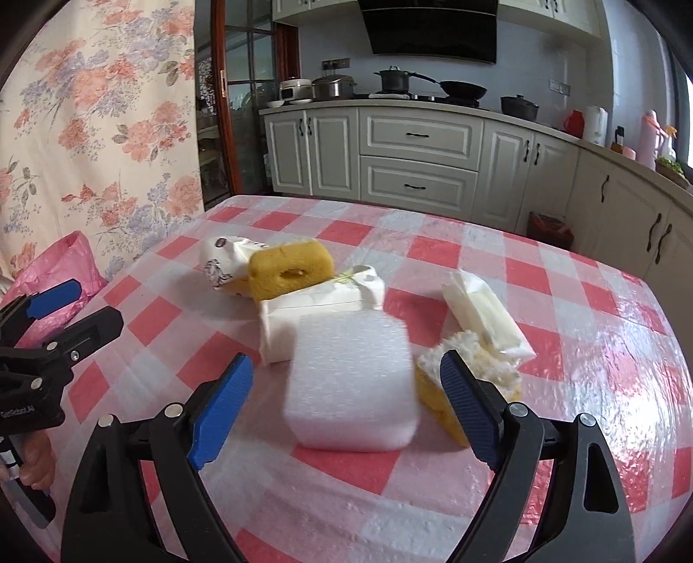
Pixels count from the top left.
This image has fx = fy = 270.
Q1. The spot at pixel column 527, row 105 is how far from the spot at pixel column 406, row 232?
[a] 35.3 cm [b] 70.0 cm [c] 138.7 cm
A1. [c] 138.7 cm

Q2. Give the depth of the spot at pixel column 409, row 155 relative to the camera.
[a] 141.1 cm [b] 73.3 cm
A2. [a] 141.1 cm

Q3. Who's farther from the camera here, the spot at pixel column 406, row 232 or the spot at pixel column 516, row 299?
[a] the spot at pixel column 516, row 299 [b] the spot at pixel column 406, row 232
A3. [b] the spot at pixel column 406, row 232

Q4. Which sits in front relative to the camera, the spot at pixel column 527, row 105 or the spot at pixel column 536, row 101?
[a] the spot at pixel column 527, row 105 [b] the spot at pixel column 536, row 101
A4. [a] the spot at pixel column 527, row 105

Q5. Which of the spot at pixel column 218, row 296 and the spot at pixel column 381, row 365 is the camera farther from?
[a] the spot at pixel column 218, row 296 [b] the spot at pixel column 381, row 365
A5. [a] the spot at pixel column 218, row 296

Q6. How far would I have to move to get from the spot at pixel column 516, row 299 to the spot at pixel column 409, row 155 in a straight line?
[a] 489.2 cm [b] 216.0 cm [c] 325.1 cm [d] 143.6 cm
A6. [d] 143.6 cm

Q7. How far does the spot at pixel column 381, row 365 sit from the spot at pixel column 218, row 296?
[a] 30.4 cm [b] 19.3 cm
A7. [b] 19.3 cm

